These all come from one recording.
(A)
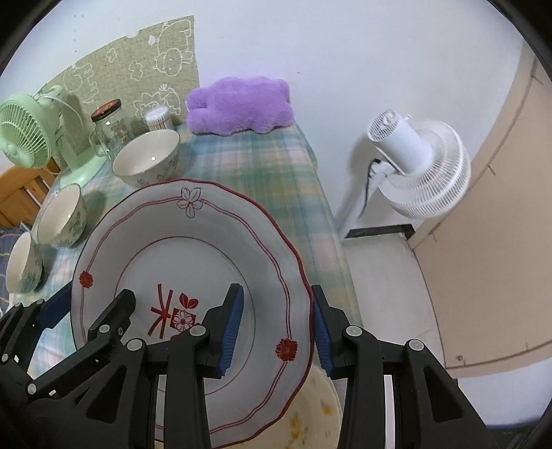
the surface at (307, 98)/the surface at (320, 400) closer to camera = The surface at (320, 400).
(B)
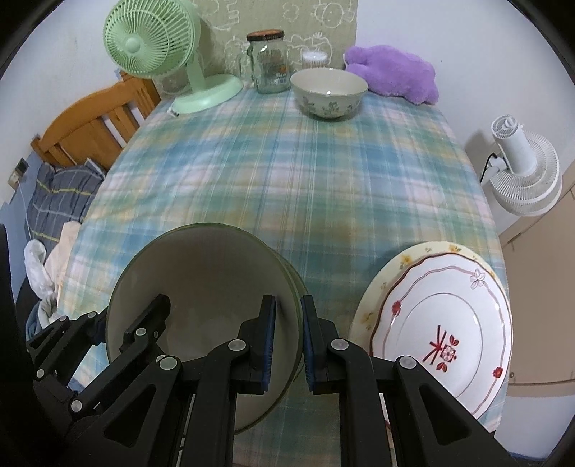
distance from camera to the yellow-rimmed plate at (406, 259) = 180mm.
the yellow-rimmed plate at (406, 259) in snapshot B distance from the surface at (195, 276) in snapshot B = 178mm.
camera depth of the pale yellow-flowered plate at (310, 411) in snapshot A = 147mm.
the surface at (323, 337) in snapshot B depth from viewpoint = 83mm.
